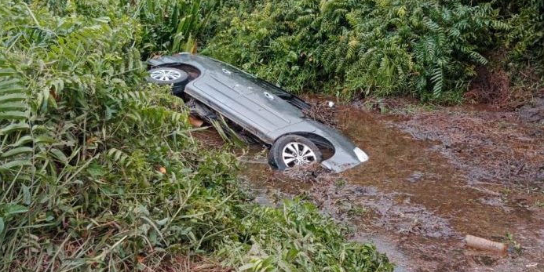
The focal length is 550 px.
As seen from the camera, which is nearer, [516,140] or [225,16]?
[516,140]

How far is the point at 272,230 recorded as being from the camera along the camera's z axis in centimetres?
335

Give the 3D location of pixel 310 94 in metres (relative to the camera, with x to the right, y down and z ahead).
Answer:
(0.67, -0.72, 9.62)

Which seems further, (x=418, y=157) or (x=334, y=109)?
(x=334, y=109)

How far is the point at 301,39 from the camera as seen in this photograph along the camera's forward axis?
32.5 ft

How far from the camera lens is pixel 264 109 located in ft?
22.4

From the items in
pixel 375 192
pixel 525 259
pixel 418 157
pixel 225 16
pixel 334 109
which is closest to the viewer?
pixel 525 259

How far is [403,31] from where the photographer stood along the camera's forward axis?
9.02m

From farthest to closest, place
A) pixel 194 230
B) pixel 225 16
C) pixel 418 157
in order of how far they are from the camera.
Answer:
1. pixel 225 16
2. pixel 418 157
3. pixel 194 230

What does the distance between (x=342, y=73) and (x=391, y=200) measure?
4.37 m

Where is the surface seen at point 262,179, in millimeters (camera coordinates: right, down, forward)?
(-100, 466, 5879)

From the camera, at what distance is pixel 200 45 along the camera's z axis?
11.1 meters

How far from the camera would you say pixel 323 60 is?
9.53 m

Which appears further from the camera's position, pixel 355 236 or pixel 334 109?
pixel 334 109

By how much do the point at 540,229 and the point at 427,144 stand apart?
2337mm

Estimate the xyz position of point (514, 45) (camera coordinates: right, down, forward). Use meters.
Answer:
(3.86, -1.45, 8.83)

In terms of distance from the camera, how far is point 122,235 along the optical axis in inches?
108

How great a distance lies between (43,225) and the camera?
2563 mm

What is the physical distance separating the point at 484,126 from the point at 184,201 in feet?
19.0

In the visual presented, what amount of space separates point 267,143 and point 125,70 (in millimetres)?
3239

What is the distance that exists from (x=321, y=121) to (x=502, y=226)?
9.95 feet

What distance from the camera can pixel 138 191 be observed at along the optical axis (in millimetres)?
3057

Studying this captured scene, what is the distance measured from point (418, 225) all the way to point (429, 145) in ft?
7.68
